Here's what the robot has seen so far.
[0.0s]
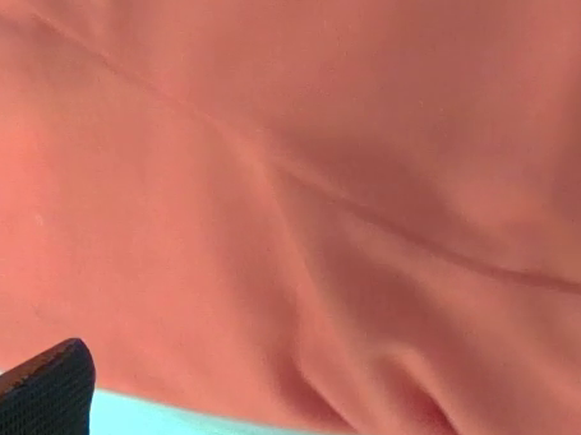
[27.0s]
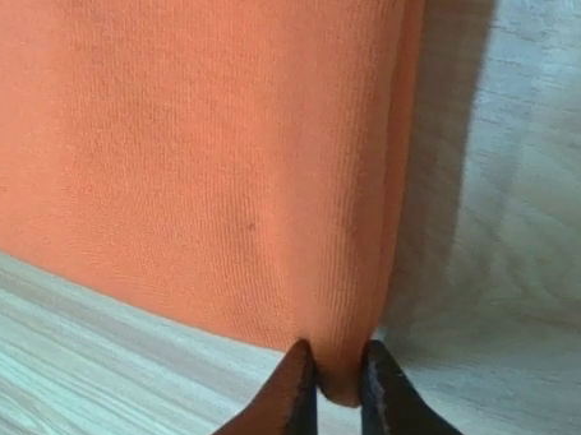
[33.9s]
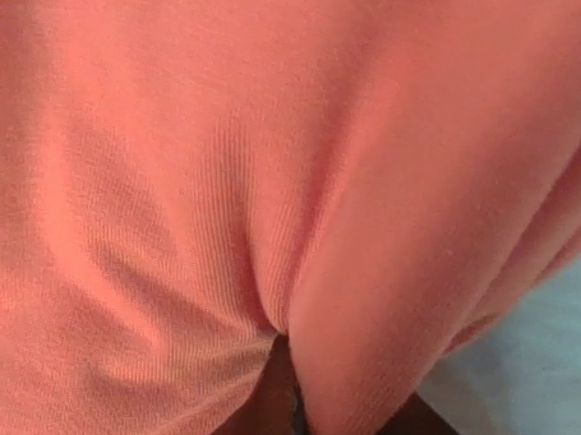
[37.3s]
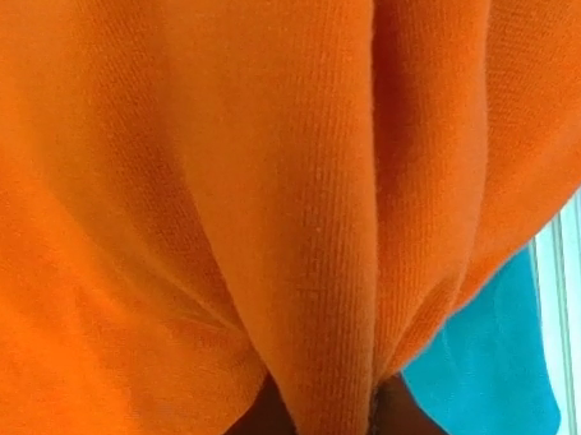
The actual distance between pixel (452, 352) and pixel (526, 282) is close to 3.4 centimetres.
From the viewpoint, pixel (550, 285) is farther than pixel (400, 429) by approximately 27.4 centimetres.
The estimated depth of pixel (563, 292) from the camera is 37.1 centimetres.
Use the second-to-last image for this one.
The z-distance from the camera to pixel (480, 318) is 14.8 centimetres.
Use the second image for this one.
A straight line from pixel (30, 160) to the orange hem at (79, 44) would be 3.3 centimetres long.
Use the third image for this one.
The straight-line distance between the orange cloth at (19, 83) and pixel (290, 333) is 6.2 centimetres.
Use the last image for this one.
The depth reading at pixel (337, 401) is 10.3 centimetres.
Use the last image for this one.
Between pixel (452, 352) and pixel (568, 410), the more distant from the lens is pixel (568, 410).
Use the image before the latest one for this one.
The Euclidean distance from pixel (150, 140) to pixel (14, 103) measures 2.4 centimetres.
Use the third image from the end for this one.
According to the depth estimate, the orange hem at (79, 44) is 14.6 centimetres from the camera.
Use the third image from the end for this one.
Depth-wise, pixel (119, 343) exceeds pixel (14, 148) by 2.7 centimetres.
